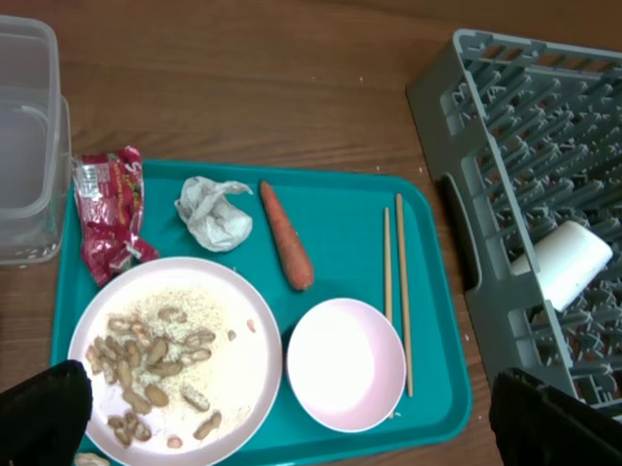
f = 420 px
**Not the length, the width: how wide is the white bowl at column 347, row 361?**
Close to 11.4 centimetres.

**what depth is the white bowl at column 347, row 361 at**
It's roughly 43.1 centimetres from the lens.

